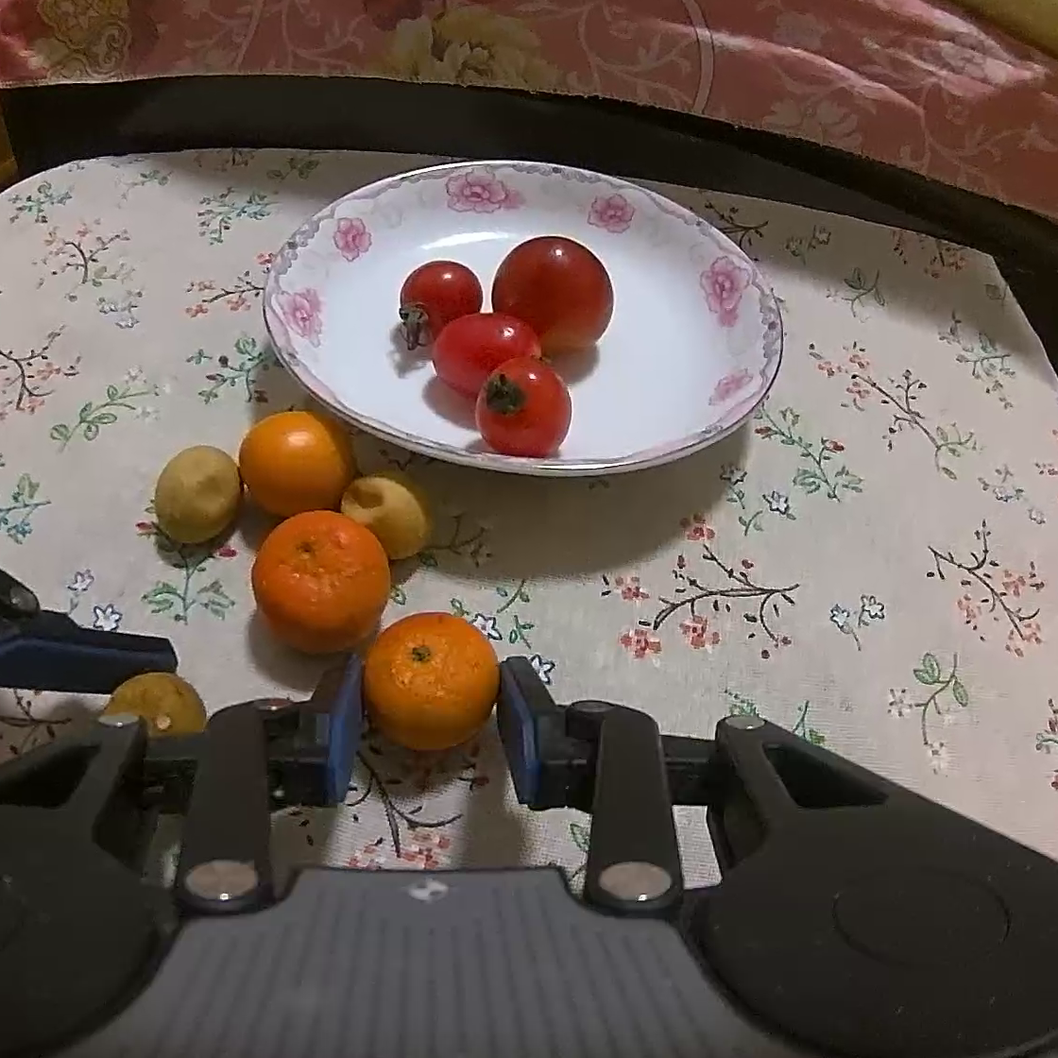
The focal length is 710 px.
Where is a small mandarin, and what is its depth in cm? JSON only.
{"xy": [431, 677], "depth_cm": 14.1}
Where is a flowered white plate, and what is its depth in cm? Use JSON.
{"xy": [752, 307], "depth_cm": 23.3}
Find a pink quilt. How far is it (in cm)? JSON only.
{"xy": [563, 14], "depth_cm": 26.7}
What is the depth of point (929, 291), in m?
0.270
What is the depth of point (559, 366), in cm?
24.7
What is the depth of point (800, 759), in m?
0.078
